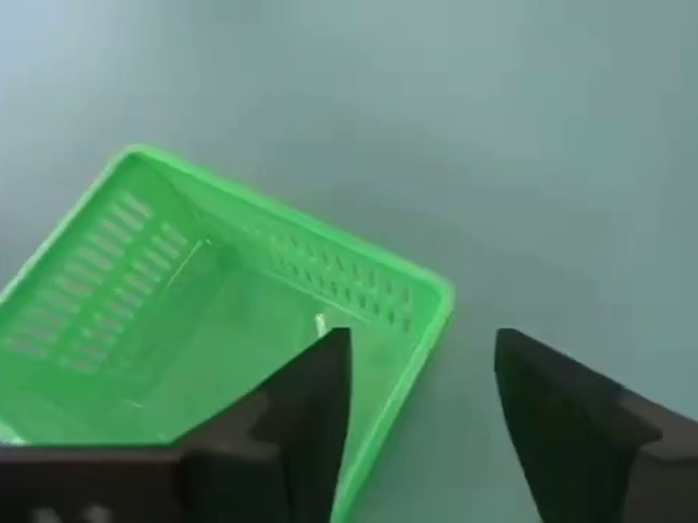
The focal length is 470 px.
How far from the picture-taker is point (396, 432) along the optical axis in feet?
0.619

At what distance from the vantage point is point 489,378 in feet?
0.624

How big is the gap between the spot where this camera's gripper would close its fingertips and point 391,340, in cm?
9.7

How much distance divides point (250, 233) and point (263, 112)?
0.107 meters

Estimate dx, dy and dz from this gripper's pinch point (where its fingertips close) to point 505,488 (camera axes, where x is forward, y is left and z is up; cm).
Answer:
(6.4, -4.1, -6.6)

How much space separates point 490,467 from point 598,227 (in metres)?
0.117

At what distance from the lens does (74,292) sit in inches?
7.30

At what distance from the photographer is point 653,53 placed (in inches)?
9.54

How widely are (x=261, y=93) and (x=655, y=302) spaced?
0.764 ft

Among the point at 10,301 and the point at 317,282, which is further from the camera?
the point at 317,282

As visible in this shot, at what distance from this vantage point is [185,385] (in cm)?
21.3

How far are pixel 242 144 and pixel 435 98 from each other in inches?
4.32

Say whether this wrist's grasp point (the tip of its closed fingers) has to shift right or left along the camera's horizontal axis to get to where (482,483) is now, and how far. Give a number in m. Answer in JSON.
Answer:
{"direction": "right", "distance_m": 0.033}

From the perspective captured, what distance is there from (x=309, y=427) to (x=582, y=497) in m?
0.042

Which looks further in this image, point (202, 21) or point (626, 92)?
point (202, 21)

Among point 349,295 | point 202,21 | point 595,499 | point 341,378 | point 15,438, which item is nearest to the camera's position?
point 595,499

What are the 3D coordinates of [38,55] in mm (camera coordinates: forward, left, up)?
(328, 206, 137)

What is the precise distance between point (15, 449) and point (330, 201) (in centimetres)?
20.9

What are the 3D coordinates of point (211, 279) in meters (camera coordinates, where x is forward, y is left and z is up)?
(0.231, 0.065, -0.009)

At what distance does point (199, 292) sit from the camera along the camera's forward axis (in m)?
0.229

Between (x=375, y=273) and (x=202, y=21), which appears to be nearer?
(x=375, y=273)

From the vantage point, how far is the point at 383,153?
0.809ft

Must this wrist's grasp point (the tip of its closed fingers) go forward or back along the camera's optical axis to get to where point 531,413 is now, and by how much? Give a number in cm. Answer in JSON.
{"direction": "back", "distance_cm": 2.5}

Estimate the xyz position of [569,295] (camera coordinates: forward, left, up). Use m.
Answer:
(0.198, -0.096, -0.015)

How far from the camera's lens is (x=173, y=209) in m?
0.205

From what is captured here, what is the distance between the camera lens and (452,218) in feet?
0.734

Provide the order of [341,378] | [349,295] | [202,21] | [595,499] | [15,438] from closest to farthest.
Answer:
[595,499]
[341,378]
[15,438]
[349,295]
[202,21]
